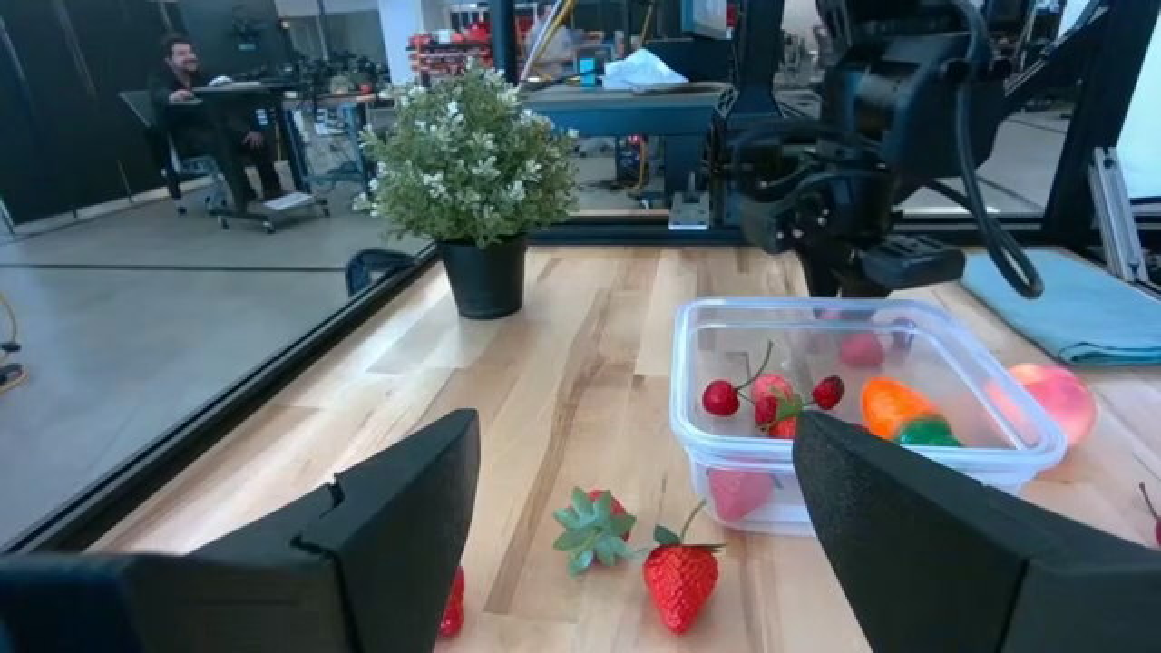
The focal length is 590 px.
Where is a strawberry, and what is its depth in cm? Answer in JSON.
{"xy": [739, 488], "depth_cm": 28.0}
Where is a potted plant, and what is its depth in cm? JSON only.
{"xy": [474, 184], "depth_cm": 46.7}
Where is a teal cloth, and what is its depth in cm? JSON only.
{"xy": [1091, 320], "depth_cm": 45.2}
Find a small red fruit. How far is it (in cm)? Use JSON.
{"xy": [719, 398], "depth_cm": 37.1}
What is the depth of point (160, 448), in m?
0.370
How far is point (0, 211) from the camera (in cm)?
319.0
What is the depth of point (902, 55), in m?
0.316
